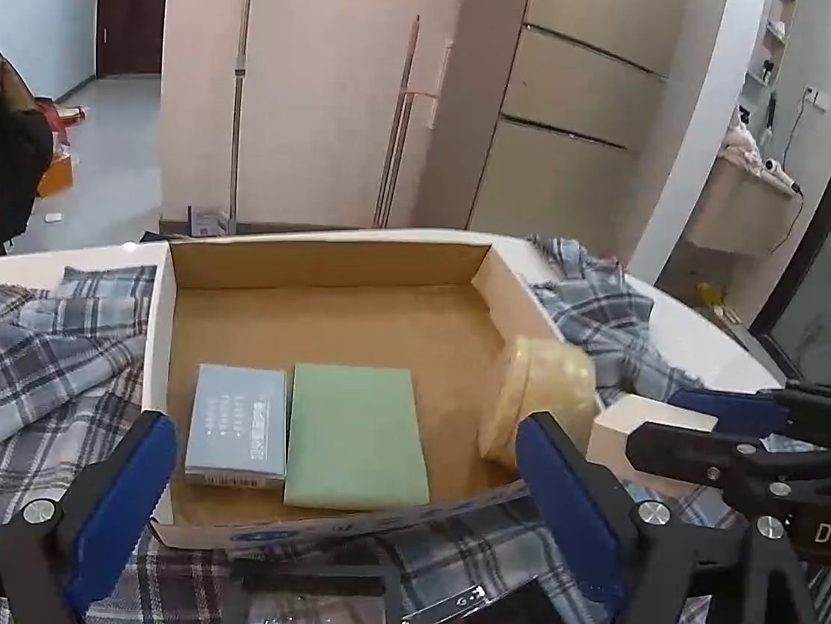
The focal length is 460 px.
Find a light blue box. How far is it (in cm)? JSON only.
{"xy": [239, 427], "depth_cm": 20.9}
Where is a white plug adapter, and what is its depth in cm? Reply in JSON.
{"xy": [613, 439], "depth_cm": 15.0}
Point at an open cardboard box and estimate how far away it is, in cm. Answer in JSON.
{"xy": [325, 262], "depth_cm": 31.6}
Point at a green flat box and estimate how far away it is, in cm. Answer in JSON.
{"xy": [355, 435], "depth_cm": 23.3}
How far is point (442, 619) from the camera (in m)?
0.163
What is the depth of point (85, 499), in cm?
7.1
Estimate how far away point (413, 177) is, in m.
1.667
